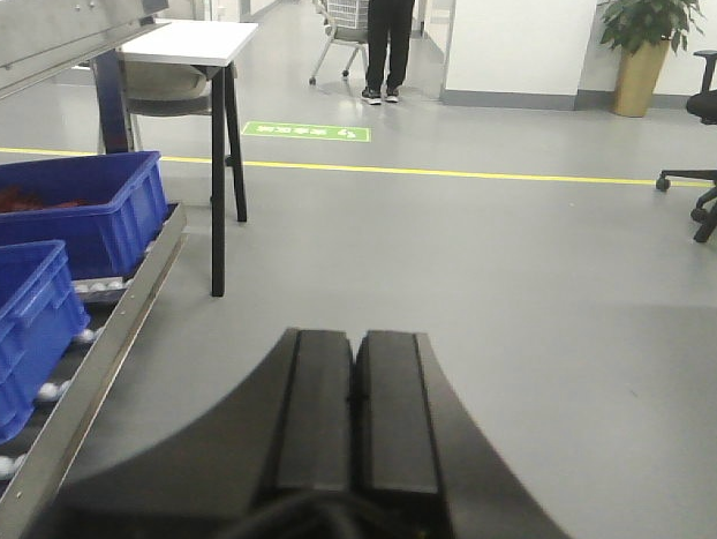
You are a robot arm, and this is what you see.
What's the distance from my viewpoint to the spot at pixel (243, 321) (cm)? It's about 174.9 cm away.
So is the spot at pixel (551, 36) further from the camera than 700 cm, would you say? nope
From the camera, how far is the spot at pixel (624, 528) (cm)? The spot at pixel (624, 528) sits about 121.0 cm away.
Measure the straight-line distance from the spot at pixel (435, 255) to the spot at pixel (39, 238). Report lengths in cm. ~143.4 cm
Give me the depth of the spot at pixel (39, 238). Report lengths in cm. It's about 107.2 cm away.
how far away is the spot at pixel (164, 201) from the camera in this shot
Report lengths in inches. Its depth is about 58.6 in.
